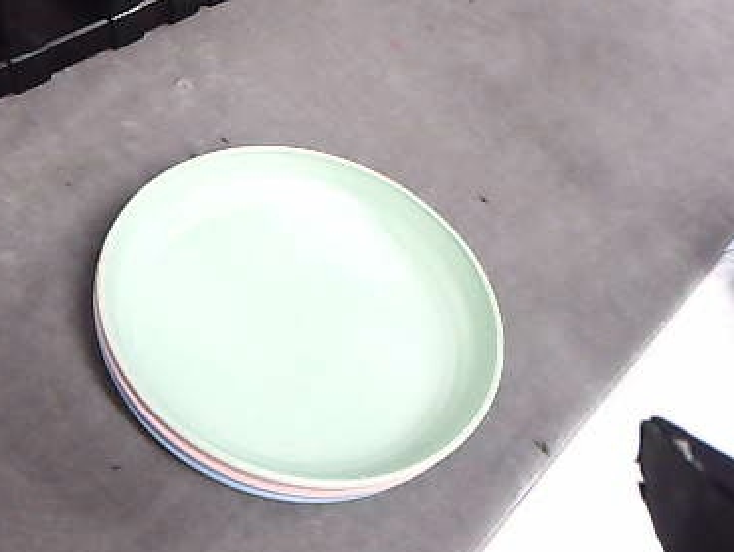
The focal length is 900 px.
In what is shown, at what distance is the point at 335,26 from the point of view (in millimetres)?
610

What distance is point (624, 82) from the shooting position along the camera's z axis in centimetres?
67.7

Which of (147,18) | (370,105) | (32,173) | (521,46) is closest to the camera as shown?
(32,173)

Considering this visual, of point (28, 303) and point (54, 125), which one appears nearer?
point (28, 303)

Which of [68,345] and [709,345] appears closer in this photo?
[68,345]

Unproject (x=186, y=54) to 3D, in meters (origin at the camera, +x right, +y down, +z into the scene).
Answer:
(-0.113, -0.139, 0.553)

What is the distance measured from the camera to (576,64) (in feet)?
2.199

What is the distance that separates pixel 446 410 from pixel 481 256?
12.1 centimetres

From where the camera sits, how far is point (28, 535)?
381mm

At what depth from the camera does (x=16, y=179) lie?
467 millimetres

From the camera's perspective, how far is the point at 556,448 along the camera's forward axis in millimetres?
490

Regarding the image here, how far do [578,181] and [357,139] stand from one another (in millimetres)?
155

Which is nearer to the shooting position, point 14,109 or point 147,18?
point 14,109

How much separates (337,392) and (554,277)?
0.173 m

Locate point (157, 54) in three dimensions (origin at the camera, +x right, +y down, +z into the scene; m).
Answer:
(-0.130, -0.138, 0.545)

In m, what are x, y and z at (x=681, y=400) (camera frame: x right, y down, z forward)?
(0.180, 0.071, 0.534)

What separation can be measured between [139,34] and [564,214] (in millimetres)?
293

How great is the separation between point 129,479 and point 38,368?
0.069 meters

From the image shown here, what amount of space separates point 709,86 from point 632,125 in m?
0.100

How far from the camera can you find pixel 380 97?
1.929 ft

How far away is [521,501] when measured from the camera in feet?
1.534

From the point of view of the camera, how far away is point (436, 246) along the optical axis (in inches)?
20.00

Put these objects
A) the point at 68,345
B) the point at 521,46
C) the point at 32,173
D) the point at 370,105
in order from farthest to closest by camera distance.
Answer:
the point at 521,46, the point at 370,105, the point at 32,173, the point at 68,345
